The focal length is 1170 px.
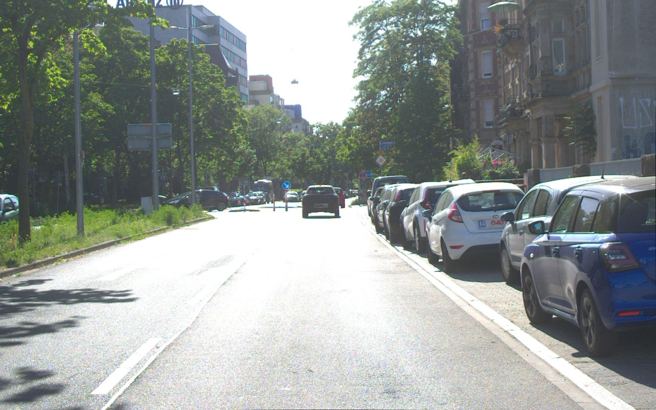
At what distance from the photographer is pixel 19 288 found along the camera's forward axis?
16753 mm

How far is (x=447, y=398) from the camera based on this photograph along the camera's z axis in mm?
8368

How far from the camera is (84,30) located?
83.5ft

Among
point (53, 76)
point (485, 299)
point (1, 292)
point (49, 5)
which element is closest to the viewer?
point (485, 299)

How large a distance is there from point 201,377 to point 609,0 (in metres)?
32.8

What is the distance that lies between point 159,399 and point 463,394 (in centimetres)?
218

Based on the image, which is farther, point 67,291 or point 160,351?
point 67,291

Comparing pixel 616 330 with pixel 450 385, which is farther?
pixel 616 330

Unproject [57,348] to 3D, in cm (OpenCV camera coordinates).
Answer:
(-254, 139, 1106)

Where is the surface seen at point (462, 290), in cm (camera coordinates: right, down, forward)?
(192, 126, 1648)

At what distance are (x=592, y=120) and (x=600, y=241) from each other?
101 feet

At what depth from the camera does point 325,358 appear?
10115mm

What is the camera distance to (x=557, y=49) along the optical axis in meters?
44.5

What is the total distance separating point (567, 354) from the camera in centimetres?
1034

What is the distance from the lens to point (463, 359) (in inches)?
397

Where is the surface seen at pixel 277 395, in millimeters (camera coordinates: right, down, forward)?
(-348, 1389, 8430)

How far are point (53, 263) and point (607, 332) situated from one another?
46.0 ft

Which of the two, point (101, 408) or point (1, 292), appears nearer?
point (101, 408)

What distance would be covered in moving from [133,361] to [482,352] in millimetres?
3105

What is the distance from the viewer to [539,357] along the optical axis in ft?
33.5

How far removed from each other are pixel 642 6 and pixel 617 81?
97.5 inches

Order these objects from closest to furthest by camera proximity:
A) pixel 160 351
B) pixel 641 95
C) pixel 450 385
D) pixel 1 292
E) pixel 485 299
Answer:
pixel 450 385 → pixel 160 351 → pixel 485 299 → pixel 1 292 → pixel 641 95

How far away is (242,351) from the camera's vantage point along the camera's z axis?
1055cm
